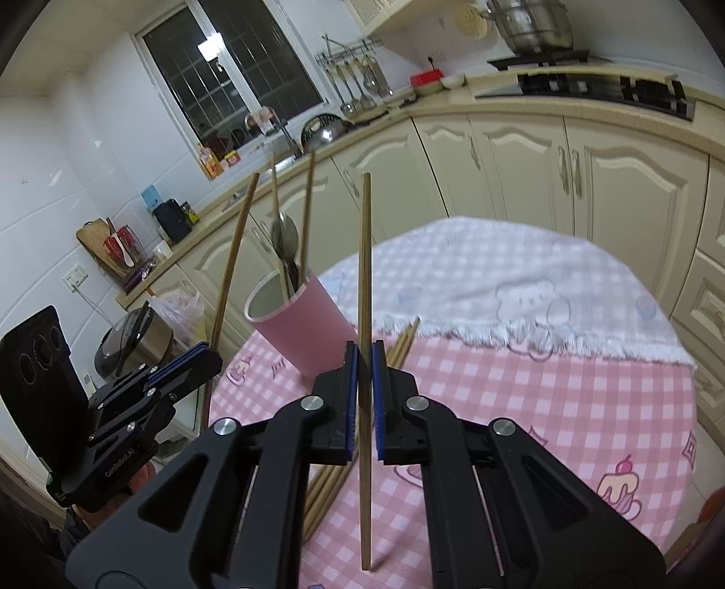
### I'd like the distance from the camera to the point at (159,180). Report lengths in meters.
about 1.294 m

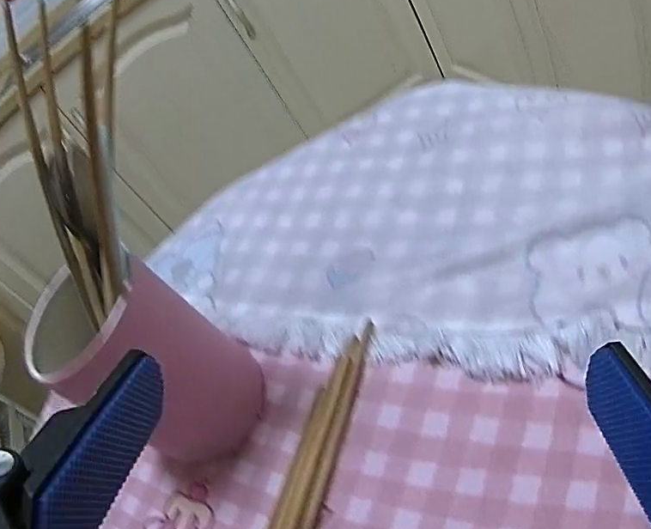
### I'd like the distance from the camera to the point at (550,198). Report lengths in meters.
about 0.271 m

